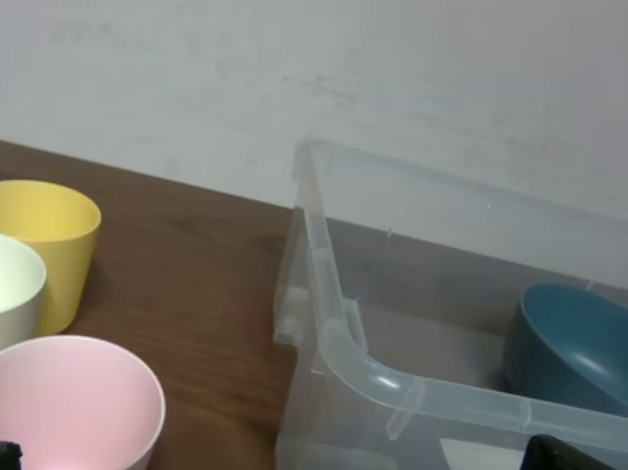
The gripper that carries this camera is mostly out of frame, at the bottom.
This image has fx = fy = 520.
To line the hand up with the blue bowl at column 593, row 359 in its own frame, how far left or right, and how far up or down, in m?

right 0.279 m, then down 0.175 m

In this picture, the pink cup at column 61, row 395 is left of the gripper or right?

left

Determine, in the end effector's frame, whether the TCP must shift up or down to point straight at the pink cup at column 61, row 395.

down

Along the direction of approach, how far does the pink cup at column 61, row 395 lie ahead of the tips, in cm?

approximately 11.9 cm

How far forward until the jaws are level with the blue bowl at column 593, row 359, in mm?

approximately 290 mm

